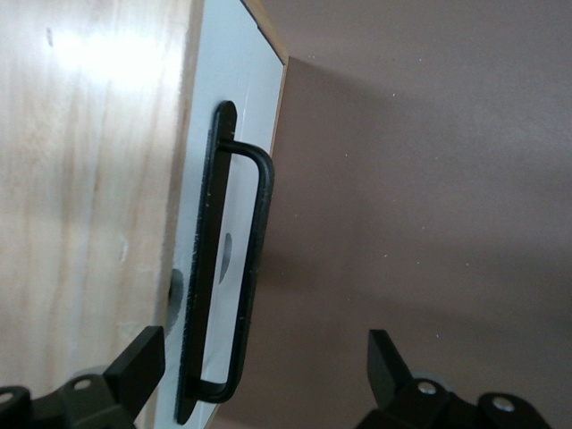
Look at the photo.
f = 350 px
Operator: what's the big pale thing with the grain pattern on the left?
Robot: it looks like the side of a wooden box or cabinet.
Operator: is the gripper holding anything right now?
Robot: no, it's not holding anything
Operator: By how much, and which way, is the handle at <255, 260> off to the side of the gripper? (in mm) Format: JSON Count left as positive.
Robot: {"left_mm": 8}
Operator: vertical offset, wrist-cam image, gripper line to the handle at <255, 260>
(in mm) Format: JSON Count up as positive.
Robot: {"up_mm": 36}
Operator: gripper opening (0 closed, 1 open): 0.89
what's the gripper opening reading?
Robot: 0.89
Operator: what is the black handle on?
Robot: the black handle is on a whitish flat panel.
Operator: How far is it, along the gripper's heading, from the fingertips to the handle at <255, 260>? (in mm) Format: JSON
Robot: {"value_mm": 31}
